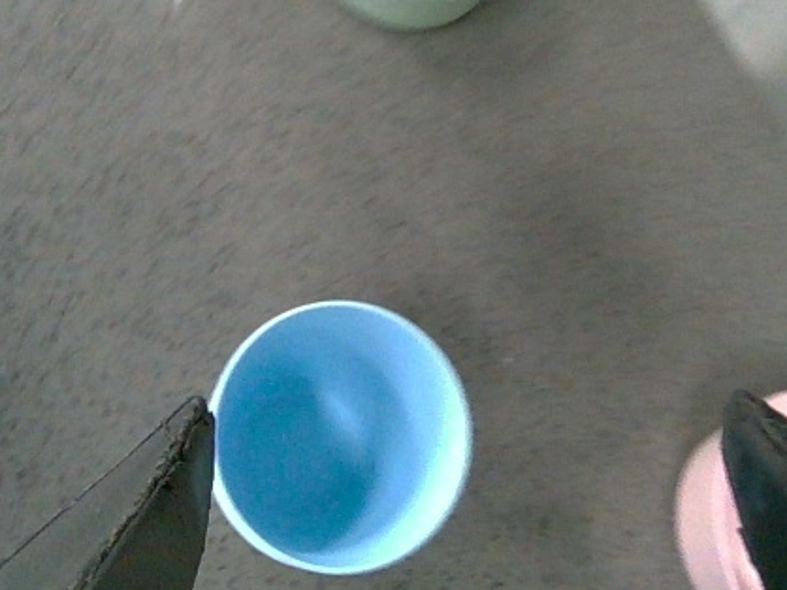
Which edge of the photo, left or right, is the pink bowl seen at (708, 532) farther from?
Answer: left
Which way, left or right, is the wrong direction to pan the camera to centre the pink bowl seen at (708, 532)?
Answer: left
